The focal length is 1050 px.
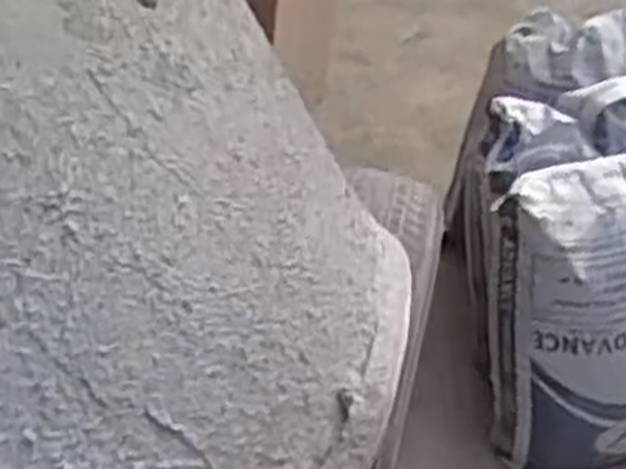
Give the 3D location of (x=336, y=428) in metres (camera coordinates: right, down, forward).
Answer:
(0.014, 0.119, 0.640)

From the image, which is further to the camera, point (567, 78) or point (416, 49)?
point (416, 49)

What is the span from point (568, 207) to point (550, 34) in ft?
1.850

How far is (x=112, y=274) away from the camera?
0.536m

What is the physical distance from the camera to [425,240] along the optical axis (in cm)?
141.6

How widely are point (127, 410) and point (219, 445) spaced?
2.52 inches

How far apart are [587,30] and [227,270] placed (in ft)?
4.924

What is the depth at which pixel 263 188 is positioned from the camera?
636 millimetres

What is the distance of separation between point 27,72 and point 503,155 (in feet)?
4.525

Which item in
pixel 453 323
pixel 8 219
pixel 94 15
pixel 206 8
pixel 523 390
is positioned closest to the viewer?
pixel 8 219

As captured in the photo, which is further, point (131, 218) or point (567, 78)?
point (567, 78)

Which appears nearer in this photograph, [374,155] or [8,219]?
[8,219]

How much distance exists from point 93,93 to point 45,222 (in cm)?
7.4

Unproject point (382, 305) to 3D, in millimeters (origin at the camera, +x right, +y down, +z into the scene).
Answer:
(47, 49, 709)

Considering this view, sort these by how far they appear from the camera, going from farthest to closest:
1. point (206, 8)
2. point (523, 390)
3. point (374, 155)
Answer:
point (374, 155)
point (523, 390)
point (206, 8)

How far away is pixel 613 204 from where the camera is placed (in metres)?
1.626

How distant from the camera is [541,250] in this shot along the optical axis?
5.266 ft

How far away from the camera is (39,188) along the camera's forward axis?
0.507 metres

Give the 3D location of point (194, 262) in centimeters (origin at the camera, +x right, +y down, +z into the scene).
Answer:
(-6.5, 1.6, 57.5)

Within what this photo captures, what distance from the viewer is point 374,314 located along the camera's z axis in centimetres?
70.1

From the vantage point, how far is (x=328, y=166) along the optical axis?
750mm

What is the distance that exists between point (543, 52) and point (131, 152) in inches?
63.15

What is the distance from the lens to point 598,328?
5.321ft
